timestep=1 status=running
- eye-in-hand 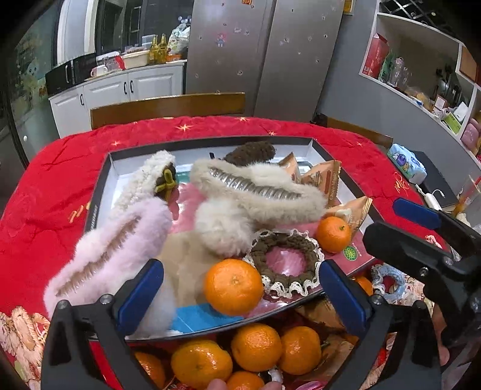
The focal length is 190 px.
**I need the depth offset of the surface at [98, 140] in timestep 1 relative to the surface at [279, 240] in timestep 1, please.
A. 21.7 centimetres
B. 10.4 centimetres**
B

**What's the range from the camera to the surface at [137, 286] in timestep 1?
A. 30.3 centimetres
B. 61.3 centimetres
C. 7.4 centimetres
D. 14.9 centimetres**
C

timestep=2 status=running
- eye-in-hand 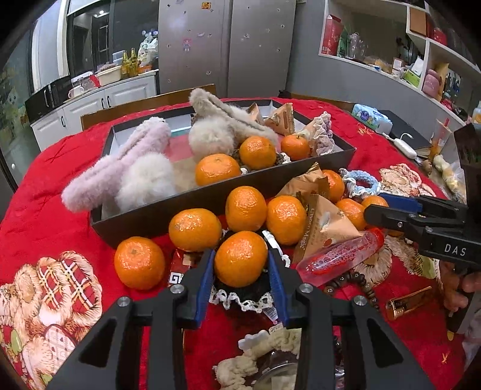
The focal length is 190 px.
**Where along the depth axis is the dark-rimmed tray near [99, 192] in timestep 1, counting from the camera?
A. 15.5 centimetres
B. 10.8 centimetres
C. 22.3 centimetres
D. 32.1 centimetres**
A

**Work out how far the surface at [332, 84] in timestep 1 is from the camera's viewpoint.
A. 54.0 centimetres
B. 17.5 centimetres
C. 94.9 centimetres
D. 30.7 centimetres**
C

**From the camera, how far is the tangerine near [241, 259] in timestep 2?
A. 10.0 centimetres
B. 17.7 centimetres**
A

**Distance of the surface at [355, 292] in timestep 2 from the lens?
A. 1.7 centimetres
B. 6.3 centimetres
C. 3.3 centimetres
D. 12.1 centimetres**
D

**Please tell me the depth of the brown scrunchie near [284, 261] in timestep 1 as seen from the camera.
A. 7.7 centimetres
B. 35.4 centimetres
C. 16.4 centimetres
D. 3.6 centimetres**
C

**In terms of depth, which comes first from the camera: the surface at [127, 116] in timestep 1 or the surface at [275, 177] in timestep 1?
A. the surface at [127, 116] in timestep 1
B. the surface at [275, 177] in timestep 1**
B

